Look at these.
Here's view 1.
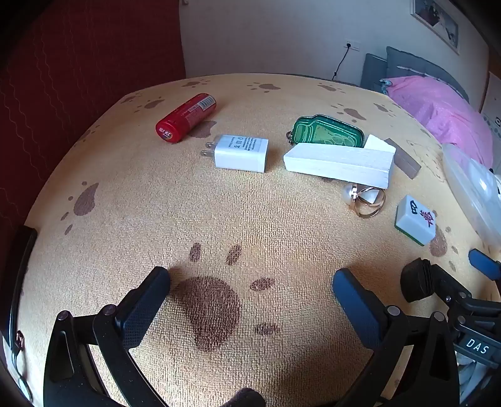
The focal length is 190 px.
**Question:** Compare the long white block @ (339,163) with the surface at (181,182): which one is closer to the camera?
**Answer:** The long white block @ (339,163)

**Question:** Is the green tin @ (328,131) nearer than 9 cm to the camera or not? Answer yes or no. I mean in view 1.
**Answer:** No

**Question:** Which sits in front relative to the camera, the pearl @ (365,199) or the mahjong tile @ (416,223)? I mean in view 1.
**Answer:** The mahjong tile

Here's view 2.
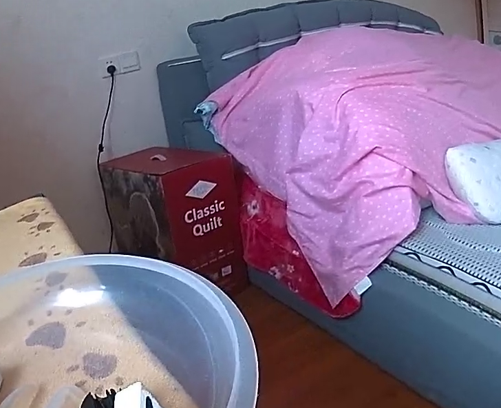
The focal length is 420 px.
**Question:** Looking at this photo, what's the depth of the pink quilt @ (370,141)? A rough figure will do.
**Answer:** 103 cm

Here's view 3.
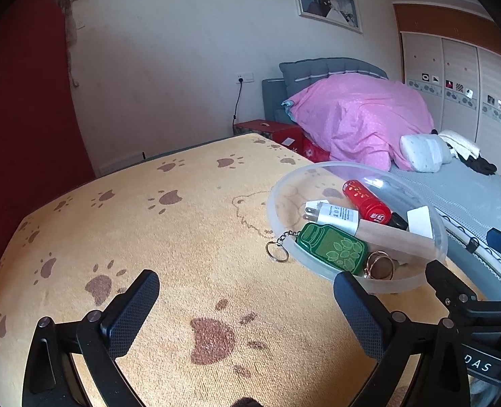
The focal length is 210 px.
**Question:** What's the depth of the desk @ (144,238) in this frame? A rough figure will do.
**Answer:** 25 cm

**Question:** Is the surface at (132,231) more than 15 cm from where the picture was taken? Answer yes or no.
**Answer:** Yes

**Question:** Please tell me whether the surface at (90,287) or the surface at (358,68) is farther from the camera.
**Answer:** The surface at (358,68)

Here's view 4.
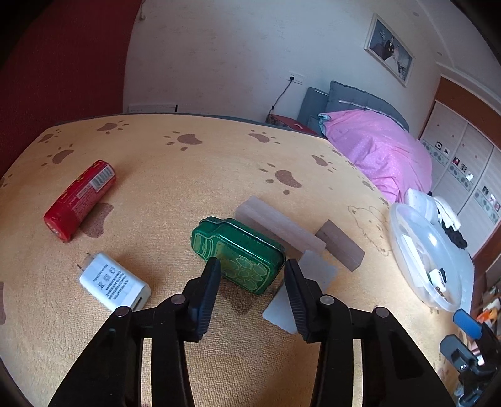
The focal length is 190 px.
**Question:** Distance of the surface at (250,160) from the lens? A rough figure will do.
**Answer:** 29 cm

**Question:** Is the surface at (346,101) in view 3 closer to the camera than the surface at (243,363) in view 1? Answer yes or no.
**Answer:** No

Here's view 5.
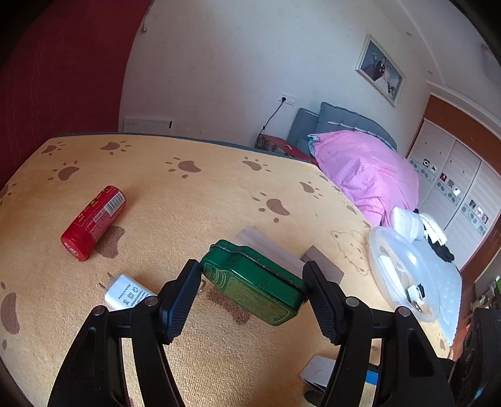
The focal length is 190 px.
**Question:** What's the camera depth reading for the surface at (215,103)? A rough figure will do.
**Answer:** 138 cm

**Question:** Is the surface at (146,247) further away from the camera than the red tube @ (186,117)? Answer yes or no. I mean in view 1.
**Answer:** No

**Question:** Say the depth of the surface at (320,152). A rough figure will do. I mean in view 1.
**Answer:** 14 cm

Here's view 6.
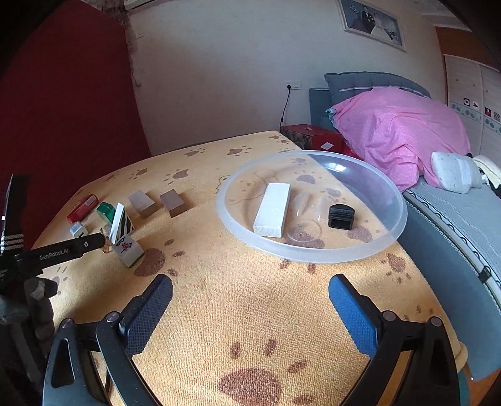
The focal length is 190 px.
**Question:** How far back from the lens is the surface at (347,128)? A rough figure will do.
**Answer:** 120 cm

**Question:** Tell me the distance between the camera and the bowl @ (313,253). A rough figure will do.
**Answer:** 14 cm

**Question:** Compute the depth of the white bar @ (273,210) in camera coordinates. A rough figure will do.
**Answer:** 22 cm

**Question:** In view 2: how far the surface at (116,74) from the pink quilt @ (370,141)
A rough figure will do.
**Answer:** 115 cm

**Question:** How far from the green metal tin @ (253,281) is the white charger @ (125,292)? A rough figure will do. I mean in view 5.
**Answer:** 10 cm

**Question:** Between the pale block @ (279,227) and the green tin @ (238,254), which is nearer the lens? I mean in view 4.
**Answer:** The green tin

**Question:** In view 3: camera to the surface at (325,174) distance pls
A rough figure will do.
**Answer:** 31 cm

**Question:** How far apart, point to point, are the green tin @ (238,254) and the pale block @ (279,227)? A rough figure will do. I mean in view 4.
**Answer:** 7 cm

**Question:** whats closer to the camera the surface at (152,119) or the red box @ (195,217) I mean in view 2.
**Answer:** The red box @ (195,217)

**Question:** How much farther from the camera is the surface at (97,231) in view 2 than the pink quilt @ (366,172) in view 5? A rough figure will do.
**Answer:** 65 cm

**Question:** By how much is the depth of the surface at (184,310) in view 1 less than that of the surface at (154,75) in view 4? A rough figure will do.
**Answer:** 99 cm

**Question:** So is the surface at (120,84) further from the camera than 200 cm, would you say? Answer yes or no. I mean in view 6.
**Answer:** No

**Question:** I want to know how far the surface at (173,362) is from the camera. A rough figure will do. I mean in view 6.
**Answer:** 11 cm

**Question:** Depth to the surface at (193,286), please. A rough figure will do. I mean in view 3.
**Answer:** 19 cm

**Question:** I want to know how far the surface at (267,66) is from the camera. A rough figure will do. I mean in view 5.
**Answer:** 128 cm

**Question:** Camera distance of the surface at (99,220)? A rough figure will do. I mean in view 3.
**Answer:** 29 cm

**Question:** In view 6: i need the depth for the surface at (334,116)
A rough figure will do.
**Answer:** 132 cm

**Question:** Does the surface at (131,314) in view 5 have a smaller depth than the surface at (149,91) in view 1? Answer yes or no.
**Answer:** Yes

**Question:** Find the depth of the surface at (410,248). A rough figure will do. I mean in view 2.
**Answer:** 101 cm

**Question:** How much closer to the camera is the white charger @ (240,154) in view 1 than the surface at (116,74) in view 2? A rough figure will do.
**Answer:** 154 cm

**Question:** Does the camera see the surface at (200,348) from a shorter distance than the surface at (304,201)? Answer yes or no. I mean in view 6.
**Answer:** Yes

